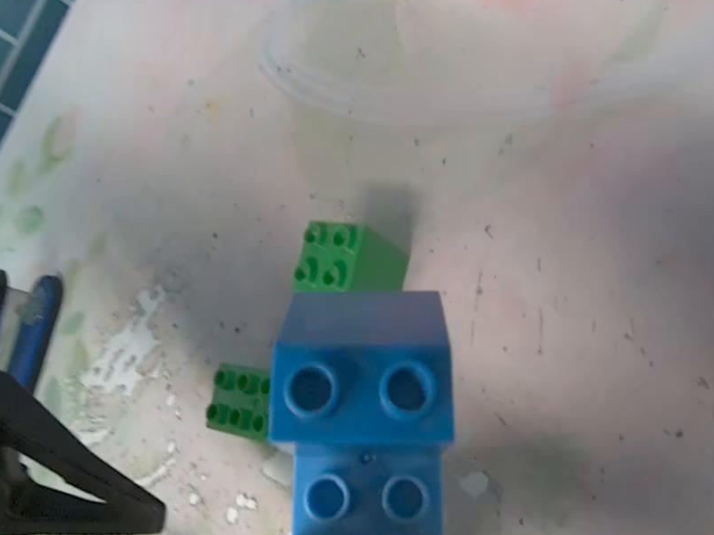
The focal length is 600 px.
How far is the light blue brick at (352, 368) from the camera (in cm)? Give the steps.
Physical span ≈ 2.6 cm
Edge pixels: (272, 368), (451, 368)
Span in the image = 451 - 272 = 179 px
Depth = focal length * physical span / span in the image = 600 * 2.6 / 179 = 8.7 cm
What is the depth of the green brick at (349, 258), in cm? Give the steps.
Physical span ≈ 5.0 cm
Edge pixels: (300, 256), (407, 262)
Span in the image = sqrt((407 - 300)^2 + (262 - 256)^2) = 107 px
Depth = focal length * physical span / span in the image = 600 * 5.0 / 107 = 28.0 cm
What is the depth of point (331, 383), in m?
0.09
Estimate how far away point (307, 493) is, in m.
0.09
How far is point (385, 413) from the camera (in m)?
0.09
